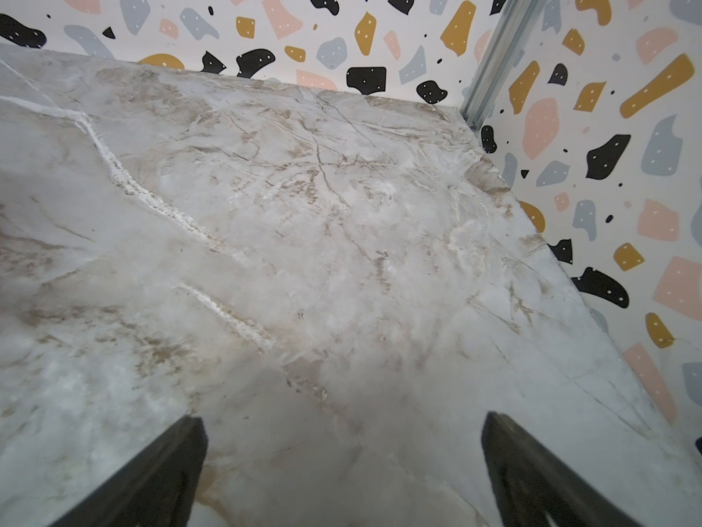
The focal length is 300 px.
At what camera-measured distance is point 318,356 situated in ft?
0.549

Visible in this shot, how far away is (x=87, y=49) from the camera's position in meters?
0.330

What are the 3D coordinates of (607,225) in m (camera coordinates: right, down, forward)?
(0.243, -0.034, 0.284)

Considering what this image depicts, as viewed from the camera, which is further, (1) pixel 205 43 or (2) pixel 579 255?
(1) pixel 205 43

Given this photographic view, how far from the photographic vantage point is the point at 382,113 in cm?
35.7

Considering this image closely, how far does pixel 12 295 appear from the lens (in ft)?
0.506

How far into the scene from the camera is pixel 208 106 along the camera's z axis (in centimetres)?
29.4

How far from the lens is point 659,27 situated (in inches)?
9.77

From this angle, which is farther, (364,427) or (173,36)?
(173,36)

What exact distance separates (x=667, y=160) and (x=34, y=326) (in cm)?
44.2

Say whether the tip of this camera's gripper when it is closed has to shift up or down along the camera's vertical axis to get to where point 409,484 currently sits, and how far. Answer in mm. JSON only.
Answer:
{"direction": "down", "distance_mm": 47}

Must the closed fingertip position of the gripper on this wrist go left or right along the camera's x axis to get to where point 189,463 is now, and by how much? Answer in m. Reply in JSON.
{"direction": "left", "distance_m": 0.047}

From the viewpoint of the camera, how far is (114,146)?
235 mm

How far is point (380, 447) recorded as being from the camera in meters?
0.147

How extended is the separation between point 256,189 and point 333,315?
0.396 feet

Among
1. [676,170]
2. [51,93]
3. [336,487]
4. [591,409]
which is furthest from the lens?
[51,93]

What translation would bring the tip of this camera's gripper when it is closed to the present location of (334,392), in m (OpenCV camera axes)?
(-0.008, 0.014, 0.062)

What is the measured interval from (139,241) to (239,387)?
0.114 m

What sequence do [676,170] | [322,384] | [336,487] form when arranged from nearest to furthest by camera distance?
[336,487]
[322,384]
[676,170]

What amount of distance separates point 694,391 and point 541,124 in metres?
0.274

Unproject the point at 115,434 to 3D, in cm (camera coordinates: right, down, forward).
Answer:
(-10.5, 7.1, 12.9)

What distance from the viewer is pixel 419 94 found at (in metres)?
0.428

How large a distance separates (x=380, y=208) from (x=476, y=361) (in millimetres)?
132

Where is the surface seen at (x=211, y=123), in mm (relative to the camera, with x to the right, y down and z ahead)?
(-133, -125, 279)

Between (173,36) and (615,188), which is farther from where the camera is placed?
(173,36)

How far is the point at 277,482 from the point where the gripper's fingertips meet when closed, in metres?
0.062
